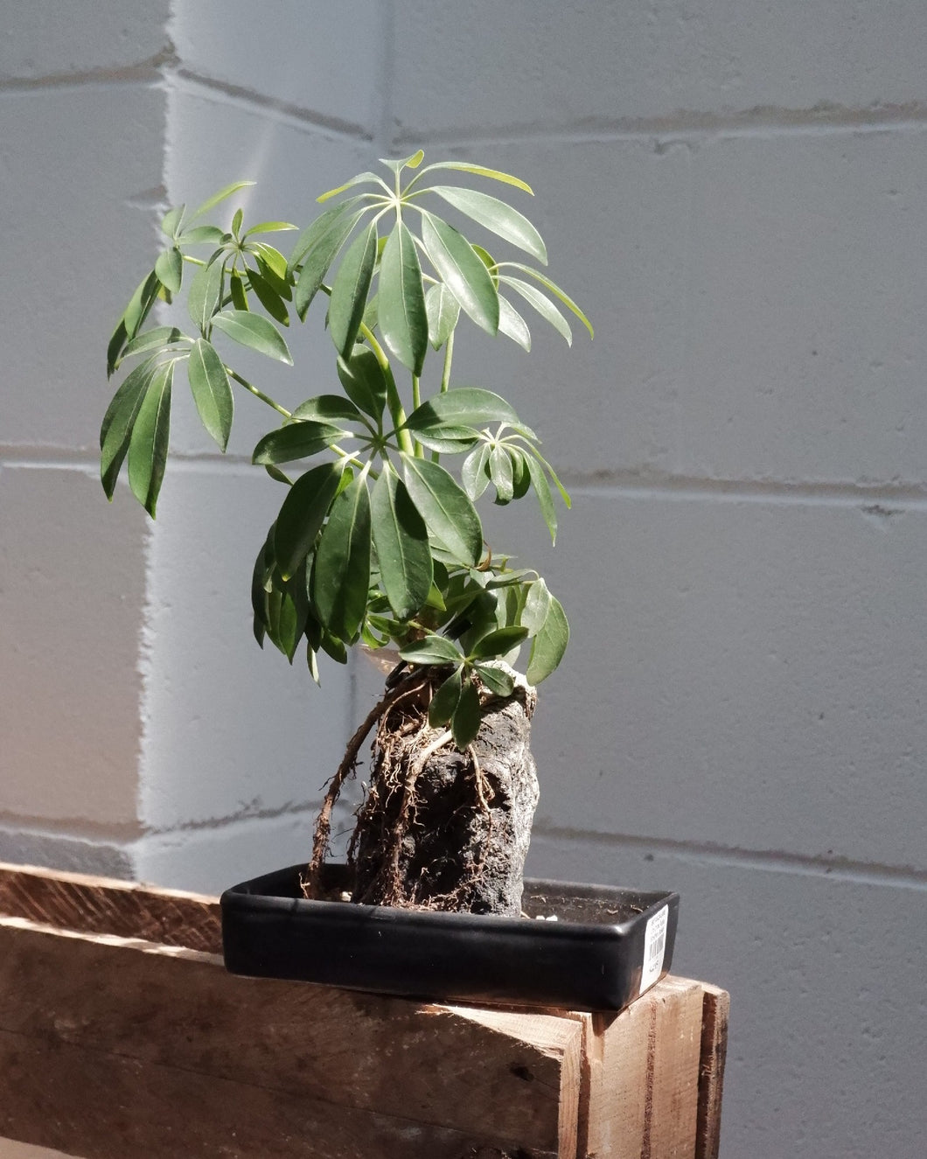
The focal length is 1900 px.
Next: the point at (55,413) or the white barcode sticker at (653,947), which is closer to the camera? The white barcode sticker at (653,947).
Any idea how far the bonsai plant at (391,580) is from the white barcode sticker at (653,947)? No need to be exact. 8 inches.
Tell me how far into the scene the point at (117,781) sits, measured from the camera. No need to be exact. 45 inches.
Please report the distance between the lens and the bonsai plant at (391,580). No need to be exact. 32 inches.
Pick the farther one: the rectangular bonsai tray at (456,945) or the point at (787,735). The point at (787,735).
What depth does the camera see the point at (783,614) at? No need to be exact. 47 inches.
